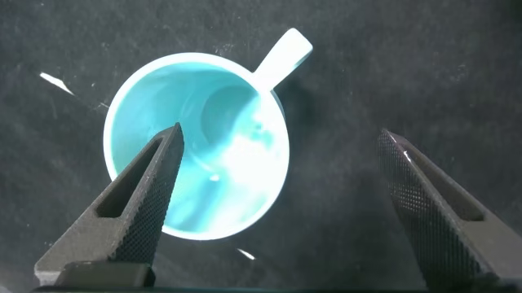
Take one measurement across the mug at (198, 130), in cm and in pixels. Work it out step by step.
Actual size: about 7.9 cm
Opposite edges: (177, 236), (214, 55)
Size in pixels = sqrt((214 - 177)^2 + (236 - 55)^2) = 185 px
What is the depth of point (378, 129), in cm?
18.9
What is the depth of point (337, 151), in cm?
19.6
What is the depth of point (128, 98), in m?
0.107
